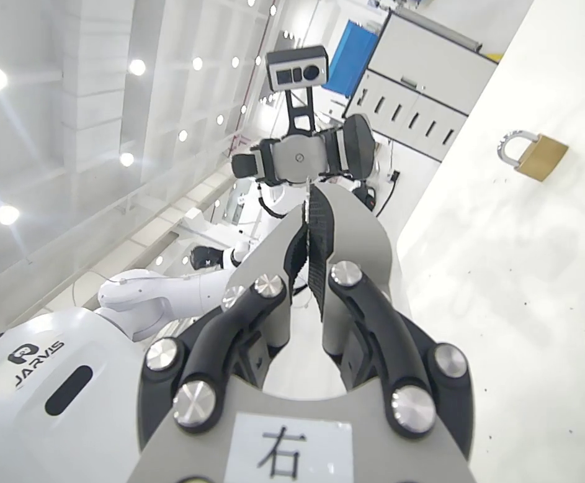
Out of the point at <44, 161> and the table near <574, 338>, closest to the camera is the table near <574, 338>.
Measured from the camera, the point at <211, 76> sits behind the point at <512, 297> by 4.72 m.
Looking through the camera, the point at <55, 83> is about 2.74 m away.
The point at <208, 34> and the table near <574, 338> sit about 5.62 m from each other.
The point at <208, 34> appears at a camera distance of 4.35 m.
In this image, the depth of the point at <547, 105> is roughly 0.32 m.
The direct distance between the point at <390, 109> and the point at <55, 83> works out to 3.36 m.
The camera is separated from the point at <390, 109> by 2.11 m.
